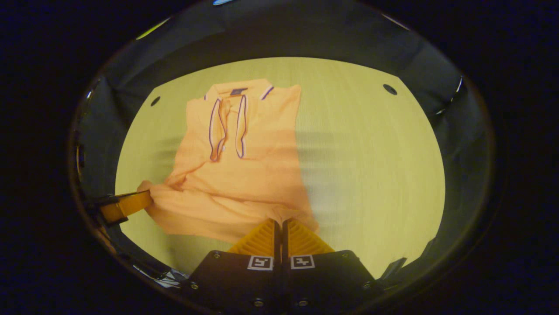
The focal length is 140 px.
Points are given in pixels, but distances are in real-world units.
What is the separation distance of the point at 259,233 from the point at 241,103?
293mm

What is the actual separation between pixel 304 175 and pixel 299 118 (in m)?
0.131

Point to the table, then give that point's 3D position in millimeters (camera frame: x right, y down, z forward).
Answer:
(371,166), at (171, 13, 222)

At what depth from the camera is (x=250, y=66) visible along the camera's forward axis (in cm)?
35.8

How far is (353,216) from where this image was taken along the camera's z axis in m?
0.194

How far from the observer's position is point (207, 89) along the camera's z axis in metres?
0.327

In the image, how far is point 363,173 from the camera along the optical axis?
0.219 m

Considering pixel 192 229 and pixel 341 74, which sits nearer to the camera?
pixel 192 229

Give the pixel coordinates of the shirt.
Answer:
(236, 166)

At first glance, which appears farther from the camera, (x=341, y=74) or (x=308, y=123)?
(x=341, y=74)

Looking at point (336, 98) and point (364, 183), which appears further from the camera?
point (336, 98)

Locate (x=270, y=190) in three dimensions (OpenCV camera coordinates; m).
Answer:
(-0.016, 0.053, 0.217)

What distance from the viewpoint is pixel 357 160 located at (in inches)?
9.00

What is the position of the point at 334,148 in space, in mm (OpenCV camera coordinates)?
(98, -25, 239)

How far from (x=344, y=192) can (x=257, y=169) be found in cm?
15.4

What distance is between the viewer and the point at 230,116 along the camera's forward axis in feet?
0.912

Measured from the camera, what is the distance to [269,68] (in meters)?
0.346

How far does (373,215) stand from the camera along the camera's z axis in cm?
19.0

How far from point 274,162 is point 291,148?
1.59 inches
